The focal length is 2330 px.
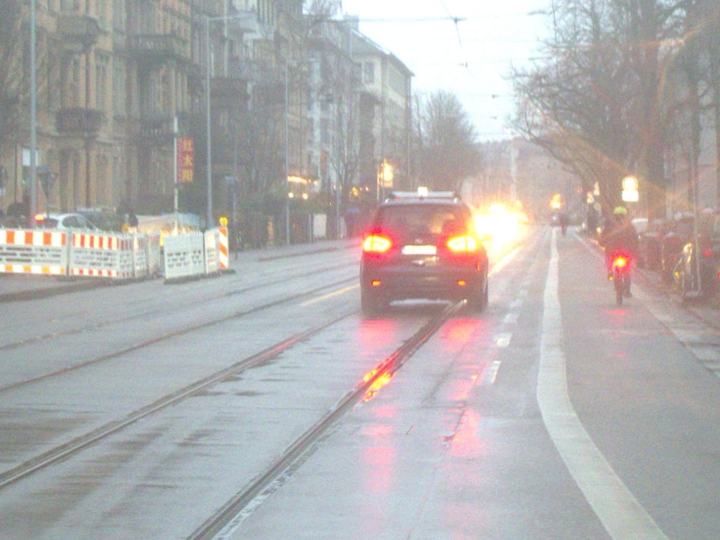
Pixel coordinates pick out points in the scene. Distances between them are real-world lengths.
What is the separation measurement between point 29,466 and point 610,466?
37.6 meters

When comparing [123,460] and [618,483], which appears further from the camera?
[123,460]

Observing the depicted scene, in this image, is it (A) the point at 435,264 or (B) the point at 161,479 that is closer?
(A) the point at 435,264

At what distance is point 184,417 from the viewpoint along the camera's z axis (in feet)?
166

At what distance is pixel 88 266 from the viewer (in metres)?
50.6

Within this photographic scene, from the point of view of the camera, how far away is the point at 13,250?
166ft

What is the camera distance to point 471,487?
41.8ft

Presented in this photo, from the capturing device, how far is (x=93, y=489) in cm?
5046

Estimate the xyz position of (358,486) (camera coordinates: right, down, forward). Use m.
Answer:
(-0.01, 1.18, 12.83)

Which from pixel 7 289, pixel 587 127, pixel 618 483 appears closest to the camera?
pixel 618 483

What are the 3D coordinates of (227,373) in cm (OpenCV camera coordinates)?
(-292, 225, 5095)

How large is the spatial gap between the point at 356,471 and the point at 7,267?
1481 inches

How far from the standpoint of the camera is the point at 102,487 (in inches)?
1991

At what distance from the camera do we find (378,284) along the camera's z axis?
3424 cm

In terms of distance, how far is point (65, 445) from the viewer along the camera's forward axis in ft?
166

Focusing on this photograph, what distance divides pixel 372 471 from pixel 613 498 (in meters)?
1.59

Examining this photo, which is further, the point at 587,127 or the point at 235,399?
the point at 235,399

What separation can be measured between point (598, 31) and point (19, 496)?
3606 cm

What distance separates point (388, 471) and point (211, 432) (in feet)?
123

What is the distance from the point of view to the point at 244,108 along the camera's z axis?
167 feet

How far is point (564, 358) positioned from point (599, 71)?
8.56m

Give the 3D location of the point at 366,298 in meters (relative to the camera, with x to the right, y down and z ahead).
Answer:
(0.09, 0.42, 34.27)

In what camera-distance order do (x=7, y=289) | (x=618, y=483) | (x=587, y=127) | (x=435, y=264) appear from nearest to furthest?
1. (x=618, y=483)
2. (x=587, y=127)
3. (x=435, y=264)
4. (x=7, y=289)
